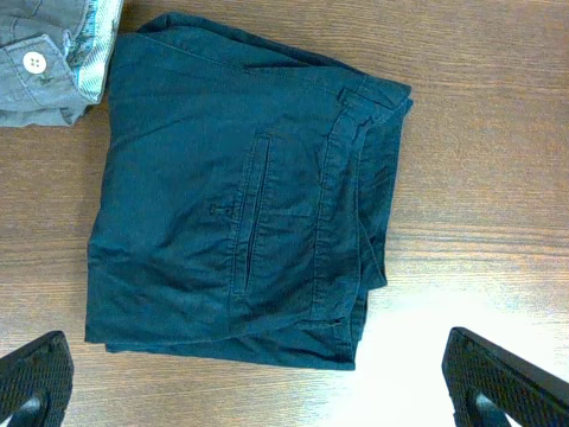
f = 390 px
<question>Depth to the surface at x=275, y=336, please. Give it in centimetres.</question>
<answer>34.8 centimetres</answer>
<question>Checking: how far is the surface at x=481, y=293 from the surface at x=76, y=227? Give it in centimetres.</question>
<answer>40.1 centimetres</answer>
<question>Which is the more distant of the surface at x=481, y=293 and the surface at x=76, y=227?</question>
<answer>the surface at x=481, y=293</answer>
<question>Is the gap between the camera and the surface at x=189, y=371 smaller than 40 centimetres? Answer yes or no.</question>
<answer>yes</answer>
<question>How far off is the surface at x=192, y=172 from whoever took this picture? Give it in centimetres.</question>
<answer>30.9 centimetres</answer>
